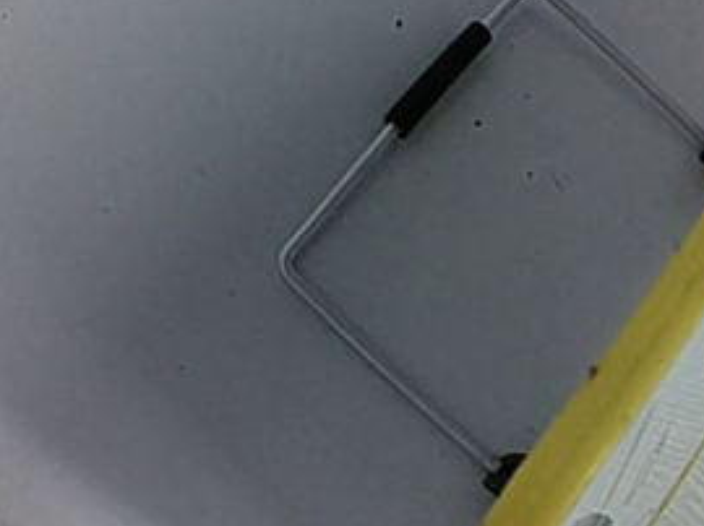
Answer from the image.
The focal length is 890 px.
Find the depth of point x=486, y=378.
29.0 cm.

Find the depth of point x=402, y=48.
31.4 cm.

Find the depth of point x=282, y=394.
27.5 cm.

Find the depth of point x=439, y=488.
27.8 cm.

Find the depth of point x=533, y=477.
7.4 cm.

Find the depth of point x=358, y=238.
29.3 cm.

